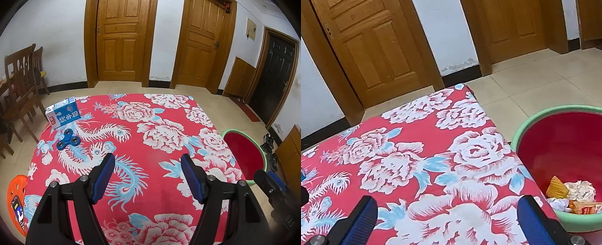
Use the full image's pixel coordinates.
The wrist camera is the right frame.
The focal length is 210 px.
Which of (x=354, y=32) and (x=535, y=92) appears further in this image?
(x=354, y=32)

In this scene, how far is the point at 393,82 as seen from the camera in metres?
2.024

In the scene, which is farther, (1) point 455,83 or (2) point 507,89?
(1) point 455,83

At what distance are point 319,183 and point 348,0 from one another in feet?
6.020

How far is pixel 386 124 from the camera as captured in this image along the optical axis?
47.6 centimetres

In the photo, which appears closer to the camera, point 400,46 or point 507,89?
point 507,89

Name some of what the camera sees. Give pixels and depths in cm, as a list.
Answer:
- red basin (582,150): 39.4 cm

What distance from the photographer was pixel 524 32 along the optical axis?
6.399 ft

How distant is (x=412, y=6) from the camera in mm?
1474

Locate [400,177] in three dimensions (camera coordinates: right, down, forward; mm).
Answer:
(-80, 85, 315)

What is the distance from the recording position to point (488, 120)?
1.205 feet

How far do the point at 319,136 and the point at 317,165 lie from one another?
1.814 m

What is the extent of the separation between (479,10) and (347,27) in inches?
48.57

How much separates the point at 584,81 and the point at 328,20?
2.286 m

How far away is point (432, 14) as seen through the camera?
153.8cm

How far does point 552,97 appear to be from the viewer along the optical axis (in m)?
1.325

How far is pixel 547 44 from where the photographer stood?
6.730ft

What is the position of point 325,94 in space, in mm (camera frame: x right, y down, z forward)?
(-1165, -284, 1711)
